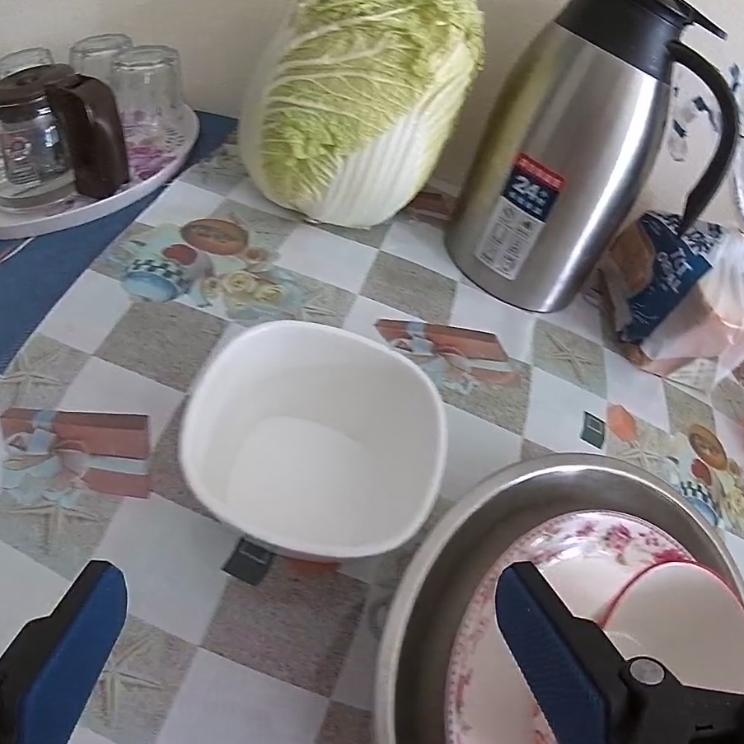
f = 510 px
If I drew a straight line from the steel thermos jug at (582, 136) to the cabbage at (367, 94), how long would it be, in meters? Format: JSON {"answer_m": 0.139}
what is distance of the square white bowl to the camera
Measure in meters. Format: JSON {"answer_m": 0.276}
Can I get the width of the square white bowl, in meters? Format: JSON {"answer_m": 0.112}
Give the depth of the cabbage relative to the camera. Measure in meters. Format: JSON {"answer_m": 0.253}
